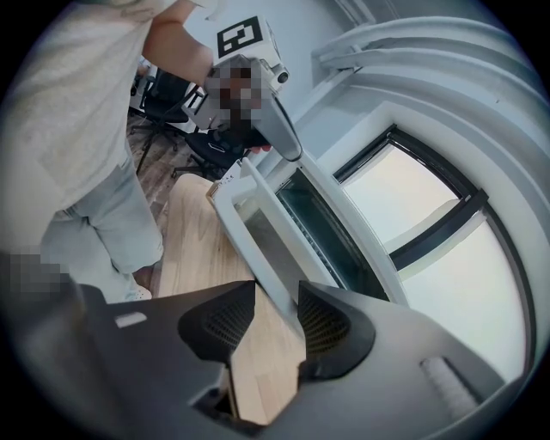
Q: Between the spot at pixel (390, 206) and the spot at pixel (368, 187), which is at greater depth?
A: The spot at pixel (368, 187).
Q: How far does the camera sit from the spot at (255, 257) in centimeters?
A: 10.2 cm.
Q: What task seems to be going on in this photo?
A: A gripper seems to be reaching toward an open, white box-like appliance or drawer.
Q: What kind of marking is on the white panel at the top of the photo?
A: A black-and-white square fiducial marker
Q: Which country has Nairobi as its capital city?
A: Kenya
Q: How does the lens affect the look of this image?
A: Fisheye distortion with dark, rounded corners
